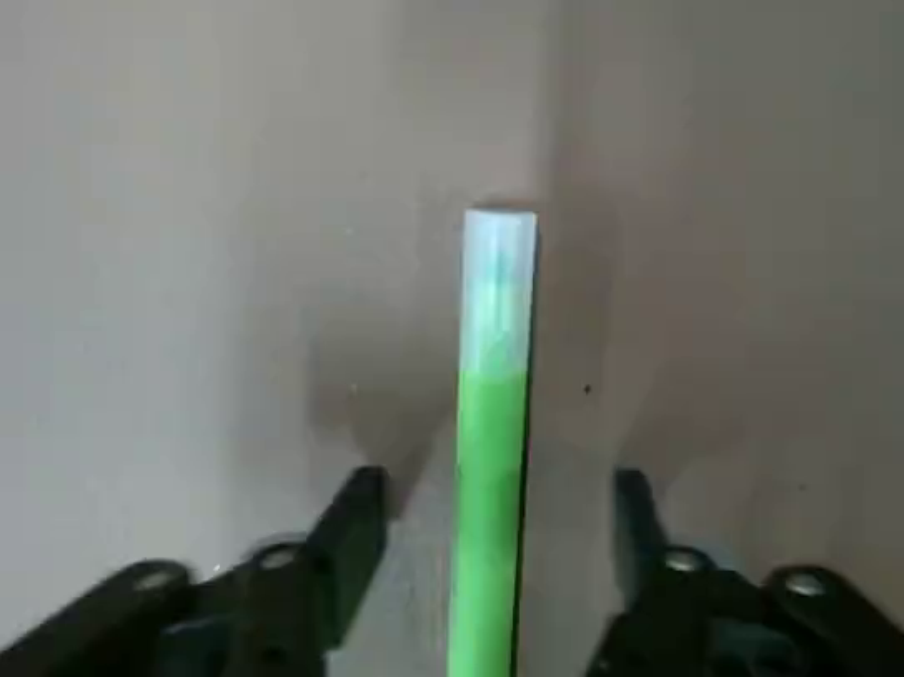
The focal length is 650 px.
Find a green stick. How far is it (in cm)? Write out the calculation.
Location: (501, 237)
Endpoints: (458, 443), (523, 445)
Apparent size = √((523 − 458)² + (445 − 443)²) = 65 px
Physical size ≈ 1.5 cm
Depth = focal length × physical size ÷ apparent size = 650 × 1.5 ÷ 65 = 15.0 cm
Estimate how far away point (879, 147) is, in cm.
13.6
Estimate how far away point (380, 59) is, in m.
0.137
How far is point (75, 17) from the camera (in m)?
0.138
